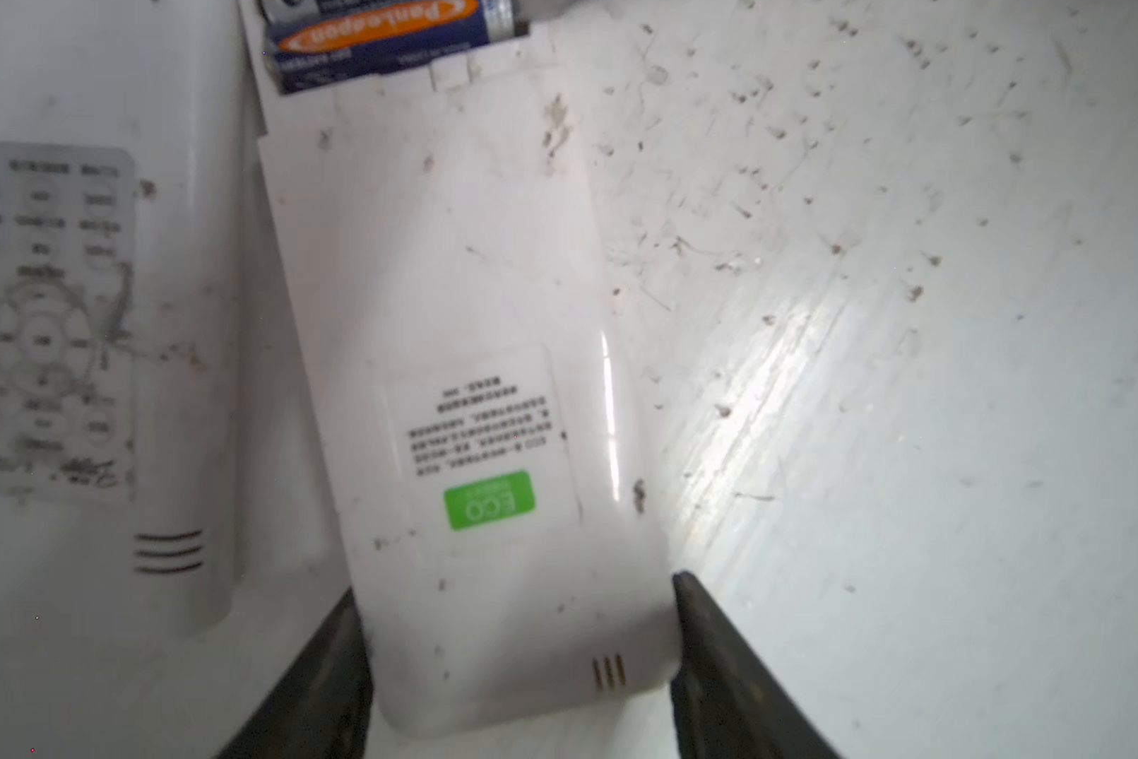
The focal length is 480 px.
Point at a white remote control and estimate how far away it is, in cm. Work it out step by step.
Position in the image: (40, 203)
Edge pixels: (40, 496), (42, 145)
Apparent size = sqrt((42 - 40)^2 + (496 - 145)^2) = 351 px
Actual size: about 6.0 cm
Depth = focal length * actual size / apparent size = 480 * 6.0 / 351 = 8.2 cm
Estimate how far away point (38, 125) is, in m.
0.08
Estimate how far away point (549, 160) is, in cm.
8.0
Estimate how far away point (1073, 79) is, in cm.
8.7
